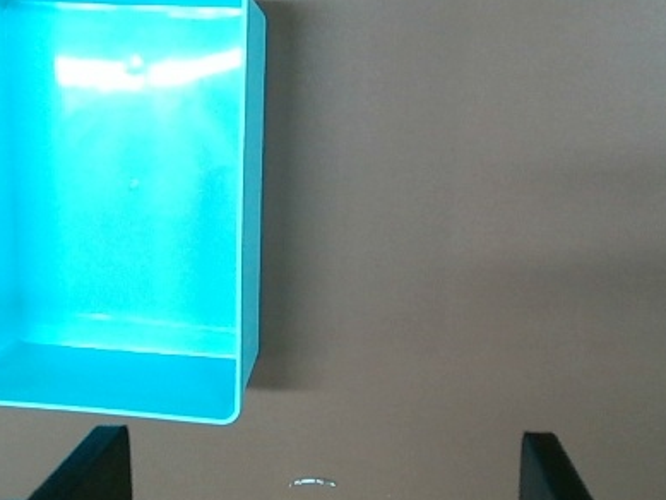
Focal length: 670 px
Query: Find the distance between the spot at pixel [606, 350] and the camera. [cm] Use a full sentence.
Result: In this image, the depth of the spot at pixel [606, 350] is roughly 55.9 cm.
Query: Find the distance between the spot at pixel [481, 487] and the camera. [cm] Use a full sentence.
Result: In this image, the depth of the spot at pixel [481, 487] is roughly 59.5 cm.
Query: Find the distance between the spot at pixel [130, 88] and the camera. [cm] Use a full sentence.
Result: In this image, the depth of the spot at pixel [130, 88] is roughly 55.9 cm.
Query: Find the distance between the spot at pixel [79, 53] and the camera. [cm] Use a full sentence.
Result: In this image, the depth of the spot at pixel [79, 53] is roughly 55.8 cm.
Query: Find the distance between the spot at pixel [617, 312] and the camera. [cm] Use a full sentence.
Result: In this image, the depth of the spot at pixel [617, 312] is roughly 55.2 cm.
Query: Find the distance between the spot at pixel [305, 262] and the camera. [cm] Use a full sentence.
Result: In this image, the depth of the spot at pixel [305, 262] is roughly 57.3 cm.
